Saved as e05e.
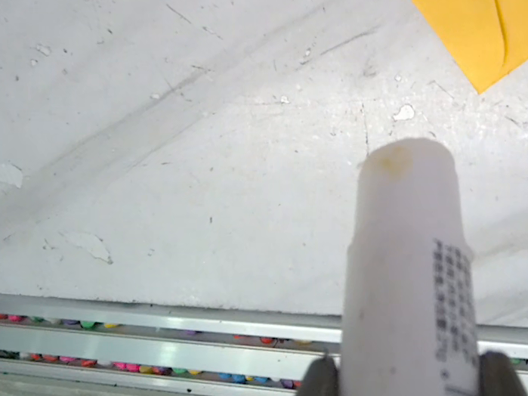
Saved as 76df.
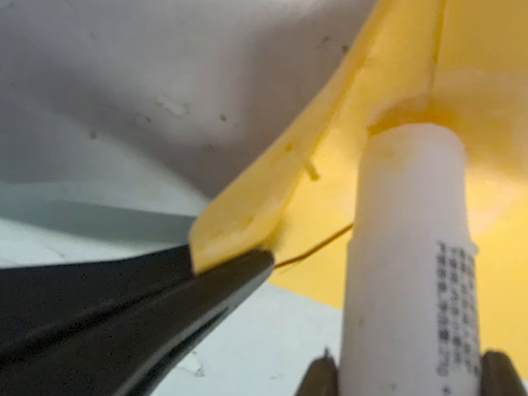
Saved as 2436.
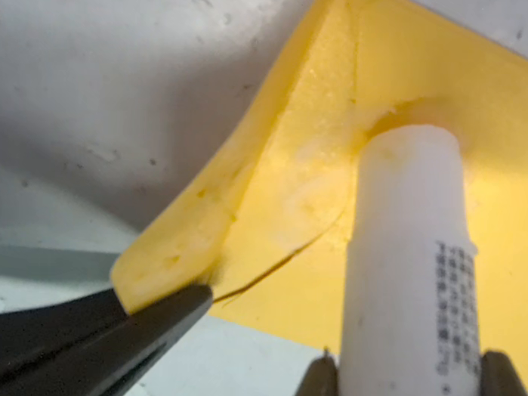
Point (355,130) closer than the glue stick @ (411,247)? No.
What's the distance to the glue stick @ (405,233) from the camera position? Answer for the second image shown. It's 9.1 centimetres away.
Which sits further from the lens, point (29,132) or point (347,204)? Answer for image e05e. I think point (29,132).
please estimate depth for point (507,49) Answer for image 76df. About 8.9 centimetres.
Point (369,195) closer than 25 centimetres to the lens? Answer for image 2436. Yes.
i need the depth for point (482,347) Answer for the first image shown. Somewhere near 26.0 centimetres.
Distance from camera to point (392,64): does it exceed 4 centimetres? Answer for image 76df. Yes.
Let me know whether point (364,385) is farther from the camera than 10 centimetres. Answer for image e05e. No.
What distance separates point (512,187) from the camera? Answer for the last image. Its depth is about 11.5 centimetres.
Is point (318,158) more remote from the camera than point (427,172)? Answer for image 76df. Yes.
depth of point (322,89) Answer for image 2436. 10.6 centimetres.
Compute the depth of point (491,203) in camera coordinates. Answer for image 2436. 11.9 centimetres.
